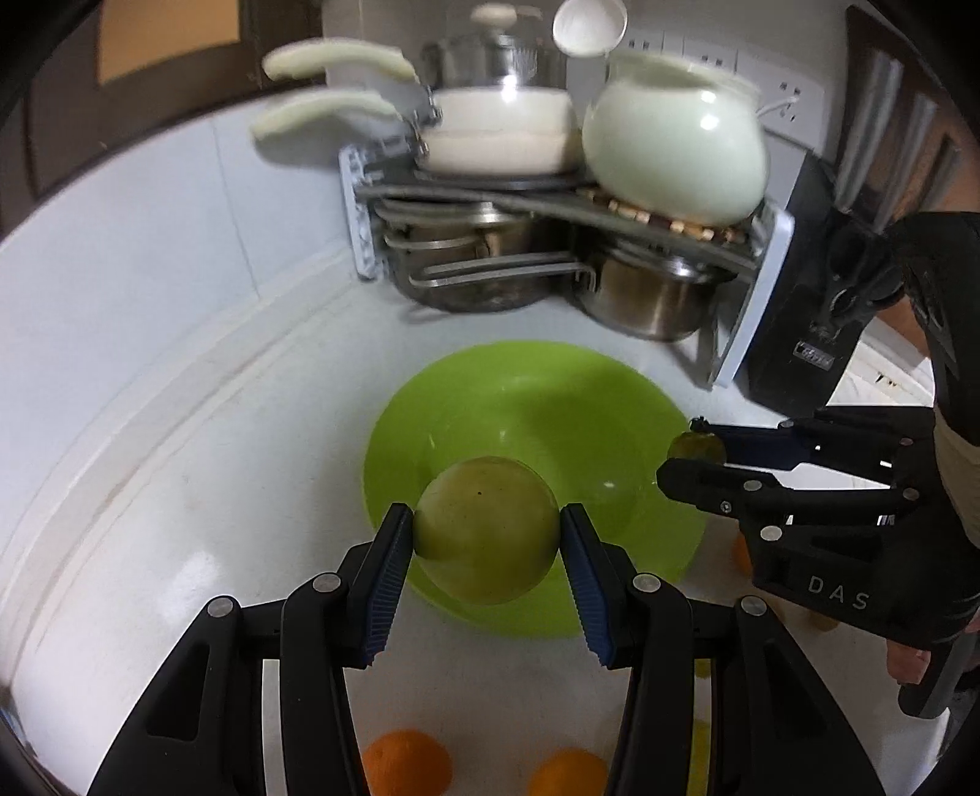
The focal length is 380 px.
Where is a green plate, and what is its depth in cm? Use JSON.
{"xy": [566, 410], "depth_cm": 27.1}
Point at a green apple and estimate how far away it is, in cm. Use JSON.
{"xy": [484, 529], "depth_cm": 10.2}
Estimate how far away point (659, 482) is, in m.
0.147
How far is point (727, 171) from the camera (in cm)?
17.3
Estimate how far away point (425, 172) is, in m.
0.302
